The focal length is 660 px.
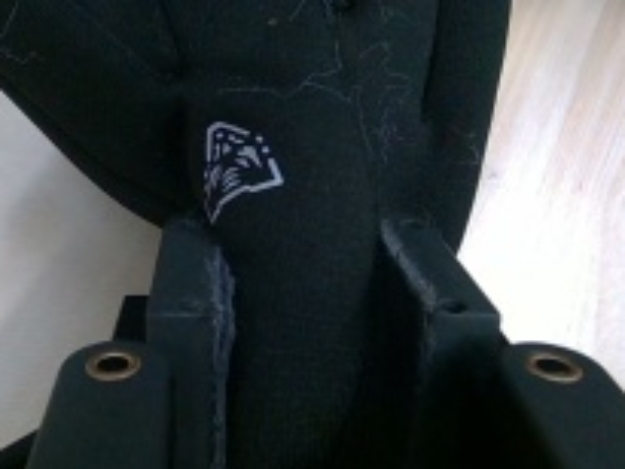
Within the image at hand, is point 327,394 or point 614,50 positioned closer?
point 327,394

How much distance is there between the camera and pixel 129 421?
62 millimetres

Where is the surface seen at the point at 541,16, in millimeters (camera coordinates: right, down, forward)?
(75, -73, 228)

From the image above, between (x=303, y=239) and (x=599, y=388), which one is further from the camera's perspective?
(x=303, y=239)

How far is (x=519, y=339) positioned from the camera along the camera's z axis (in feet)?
0.605

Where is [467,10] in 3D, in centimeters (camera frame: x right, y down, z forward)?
(3.1, -4.5, 13.6)

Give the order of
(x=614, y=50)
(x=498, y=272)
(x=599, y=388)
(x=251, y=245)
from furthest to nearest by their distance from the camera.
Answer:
(x=614, y=50), (x=498, y=272), (x=251, y=245), (x=599, y=388)

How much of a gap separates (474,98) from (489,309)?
6.2 cm

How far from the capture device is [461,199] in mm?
125

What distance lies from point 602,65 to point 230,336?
0.188 metres

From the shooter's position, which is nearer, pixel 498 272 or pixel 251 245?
pixel 251 245

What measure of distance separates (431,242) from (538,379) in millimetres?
28

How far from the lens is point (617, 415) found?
6.8 centimetres

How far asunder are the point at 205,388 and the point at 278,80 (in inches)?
2.00

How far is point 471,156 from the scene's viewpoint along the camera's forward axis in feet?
0.416

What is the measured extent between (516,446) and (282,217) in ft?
0.138

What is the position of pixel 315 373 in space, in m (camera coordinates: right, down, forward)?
(0.000, 0.019, 0.090)

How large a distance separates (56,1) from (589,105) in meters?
0.173

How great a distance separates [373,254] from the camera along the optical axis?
3.76 inches

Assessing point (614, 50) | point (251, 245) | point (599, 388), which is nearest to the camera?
point (599, 388)

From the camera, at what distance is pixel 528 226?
0.647 feet

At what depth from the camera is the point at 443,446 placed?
84mm

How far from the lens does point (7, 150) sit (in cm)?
16.3
